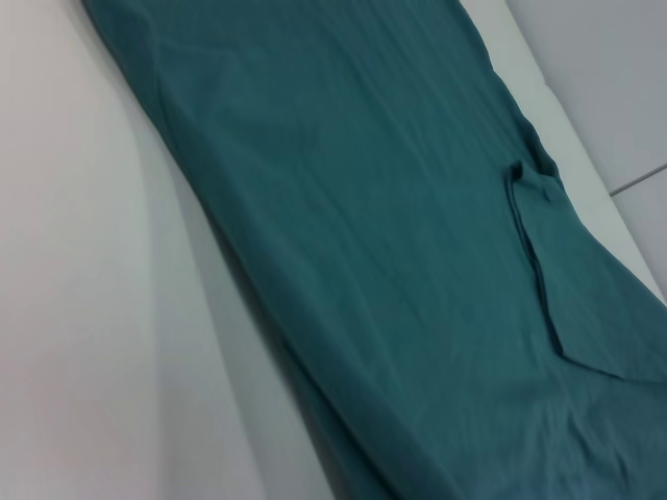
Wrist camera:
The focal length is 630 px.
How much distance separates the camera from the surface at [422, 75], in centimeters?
Around 51.1 cm
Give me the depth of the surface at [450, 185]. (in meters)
Around 0.446 m
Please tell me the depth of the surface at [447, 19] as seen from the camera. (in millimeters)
Around 651 mm
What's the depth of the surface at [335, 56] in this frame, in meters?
Around 0.401 m
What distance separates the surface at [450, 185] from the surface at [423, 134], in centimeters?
Around 4.2 cm
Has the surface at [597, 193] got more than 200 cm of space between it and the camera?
No
